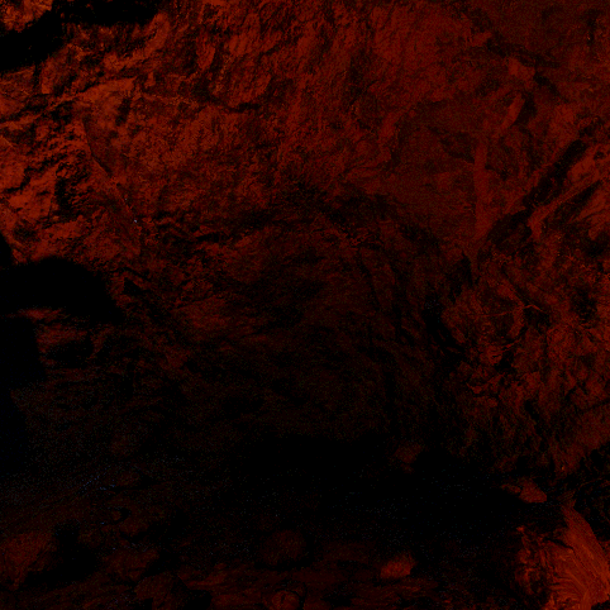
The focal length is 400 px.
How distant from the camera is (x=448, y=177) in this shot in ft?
6.53

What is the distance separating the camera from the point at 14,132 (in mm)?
2196

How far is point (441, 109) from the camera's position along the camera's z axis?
1944 mm

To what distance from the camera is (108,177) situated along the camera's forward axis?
2234mm

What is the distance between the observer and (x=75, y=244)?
2397 millimetres

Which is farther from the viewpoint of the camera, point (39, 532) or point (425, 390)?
point (425, 390)

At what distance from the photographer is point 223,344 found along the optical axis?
2.33 meters

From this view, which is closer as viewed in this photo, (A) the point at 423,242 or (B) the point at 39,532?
(B) the point at 39,532

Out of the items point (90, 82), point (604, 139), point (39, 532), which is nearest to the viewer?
point (39, 532)

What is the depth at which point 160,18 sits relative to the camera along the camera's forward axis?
1.98m

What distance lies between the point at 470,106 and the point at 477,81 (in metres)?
0.11

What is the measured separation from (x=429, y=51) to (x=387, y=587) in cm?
218

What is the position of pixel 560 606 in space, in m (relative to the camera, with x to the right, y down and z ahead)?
(0.68, 0.81, 1.00)

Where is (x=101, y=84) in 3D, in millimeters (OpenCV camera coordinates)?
(-952, -1035, 2041)

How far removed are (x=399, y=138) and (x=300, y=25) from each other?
0.66 m

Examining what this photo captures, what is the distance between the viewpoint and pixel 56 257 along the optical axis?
240 centimetres

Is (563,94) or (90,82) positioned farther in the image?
(90,82)

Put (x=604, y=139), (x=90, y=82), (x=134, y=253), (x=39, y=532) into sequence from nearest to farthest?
(x=39, y=532) → (x=604, y=139) → (x=90, y=82) → (x=134, y=253)

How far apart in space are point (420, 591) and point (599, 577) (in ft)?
1.73

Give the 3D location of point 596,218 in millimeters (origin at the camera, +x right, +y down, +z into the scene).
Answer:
(1326, -389, 1797)

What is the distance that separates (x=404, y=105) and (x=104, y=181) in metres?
1.60

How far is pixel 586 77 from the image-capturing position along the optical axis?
174 centimetres

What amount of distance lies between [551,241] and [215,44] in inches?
69.8
